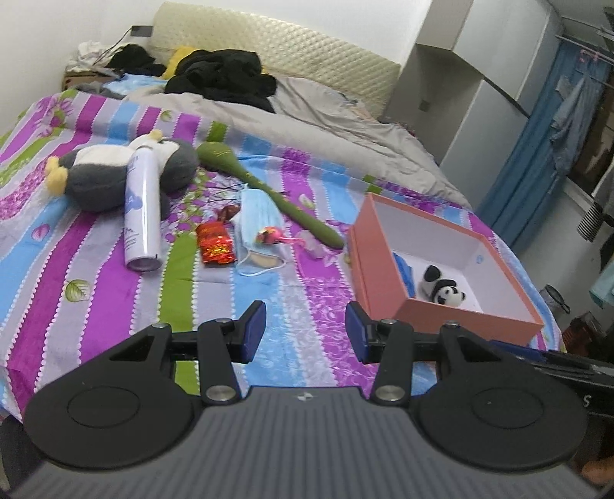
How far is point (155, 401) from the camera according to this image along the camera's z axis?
50mm

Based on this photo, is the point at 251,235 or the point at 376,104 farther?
the point at 376,104

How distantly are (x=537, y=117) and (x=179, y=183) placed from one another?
2.74 m

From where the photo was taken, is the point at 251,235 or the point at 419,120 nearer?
the point at 251,235

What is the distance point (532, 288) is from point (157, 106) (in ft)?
4.06

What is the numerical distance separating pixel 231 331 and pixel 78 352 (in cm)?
28.3

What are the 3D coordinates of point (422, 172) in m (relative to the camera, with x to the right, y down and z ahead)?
(0.446, -0.266, 1.022)

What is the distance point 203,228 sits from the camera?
484 mm

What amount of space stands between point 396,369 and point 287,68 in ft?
6.83

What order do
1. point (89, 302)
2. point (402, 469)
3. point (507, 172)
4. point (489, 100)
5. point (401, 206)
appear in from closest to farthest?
1. point (402, 469)
2. point (89, 302)
3. point (401, 206)
4. point (489, 100)
5. point (507, 172)

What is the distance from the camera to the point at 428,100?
2053mm

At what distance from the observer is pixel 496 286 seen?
53.2cm

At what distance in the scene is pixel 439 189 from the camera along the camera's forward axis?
3.270ft

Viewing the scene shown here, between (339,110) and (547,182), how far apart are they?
1843mm

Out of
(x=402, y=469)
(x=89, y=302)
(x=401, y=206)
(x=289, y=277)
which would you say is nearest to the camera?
(x=402, y=469)

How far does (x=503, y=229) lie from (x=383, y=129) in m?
1.60

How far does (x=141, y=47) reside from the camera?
133.2cm

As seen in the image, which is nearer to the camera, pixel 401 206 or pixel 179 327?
pixel 179 327

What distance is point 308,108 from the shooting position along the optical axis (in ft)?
3.63

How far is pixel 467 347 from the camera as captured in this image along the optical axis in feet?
0.26

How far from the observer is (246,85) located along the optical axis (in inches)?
39.58

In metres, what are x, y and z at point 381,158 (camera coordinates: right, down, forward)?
(0.271, -0.302, 0.987)

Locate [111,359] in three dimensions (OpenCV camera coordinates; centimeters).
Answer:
(-5.8, 3.5, 6.6)
